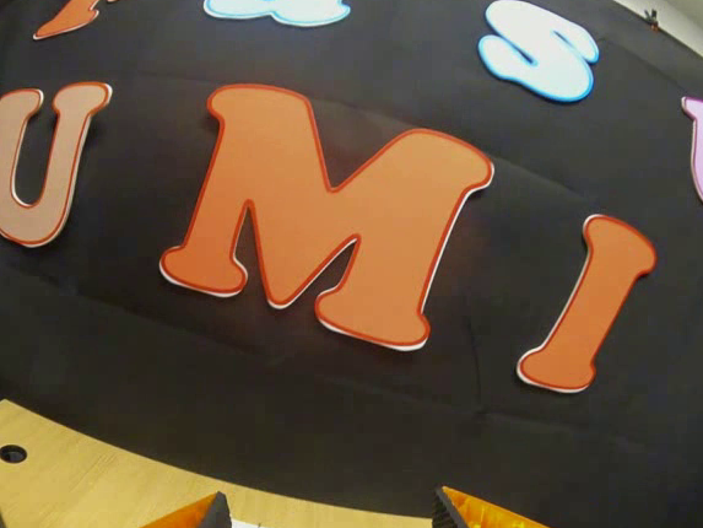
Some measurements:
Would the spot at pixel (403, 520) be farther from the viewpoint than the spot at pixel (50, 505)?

yes

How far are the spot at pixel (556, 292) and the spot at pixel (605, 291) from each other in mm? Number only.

88

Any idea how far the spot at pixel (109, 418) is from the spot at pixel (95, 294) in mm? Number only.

264

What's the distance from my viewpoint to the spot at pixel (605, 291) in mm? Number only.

484

